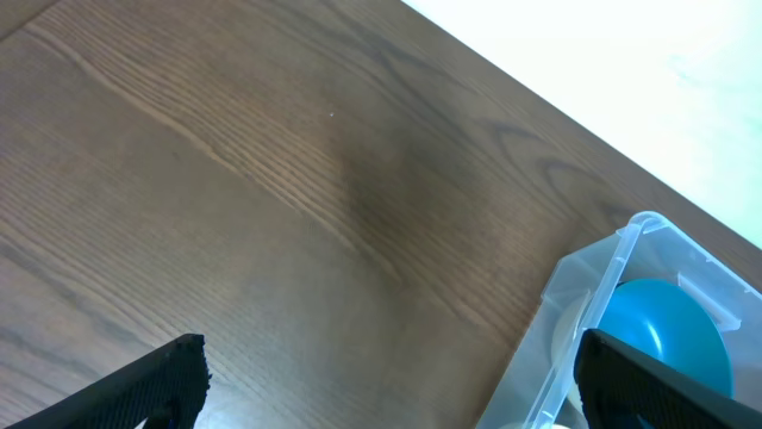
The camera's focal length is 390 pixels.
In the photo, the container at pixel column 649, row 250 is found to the right of the gripper.
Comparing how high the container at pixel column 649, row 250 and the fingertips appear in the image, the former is higher.
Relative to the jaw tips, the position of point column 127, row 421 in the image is lower.
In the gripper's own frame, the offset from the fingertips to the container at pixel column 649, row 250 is 28.3 cm to the right, 14.1 cm down and 27.8 cm forward.
